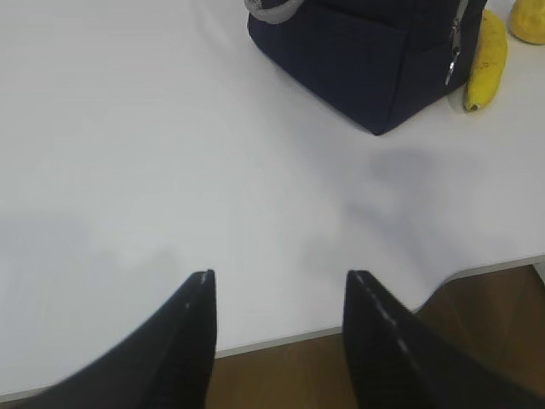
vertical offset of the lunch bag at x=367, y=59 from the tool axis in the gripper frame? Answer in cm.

up: 5.5 cm

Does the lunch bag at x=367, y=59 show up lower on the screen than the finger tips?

no

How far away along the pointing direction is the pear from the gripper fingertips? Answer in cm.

34.2 cm

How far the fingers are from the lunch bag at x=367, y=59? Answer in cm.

24.0 cm

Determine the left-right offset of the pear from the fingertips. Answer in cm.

right: 24.5 cm

